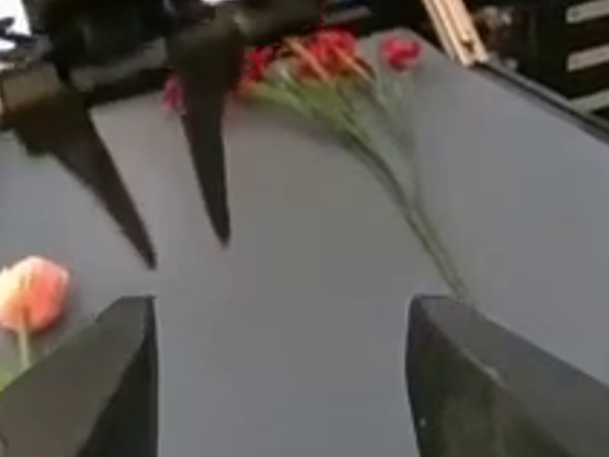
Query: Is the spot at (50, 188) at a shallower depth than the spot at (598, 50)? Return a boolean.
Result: true
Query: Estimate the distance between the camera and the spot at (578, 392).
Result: 8.3 cm
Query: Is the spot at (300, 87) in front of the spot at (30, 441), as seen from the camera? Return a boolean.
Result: false
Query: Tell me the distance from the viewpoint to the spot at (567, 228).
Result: 46.0 cm
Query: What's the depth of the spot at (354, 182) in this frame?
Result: 53.0 cm
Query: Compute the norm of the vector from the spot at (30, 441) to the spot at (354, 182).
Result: 46.6 cm
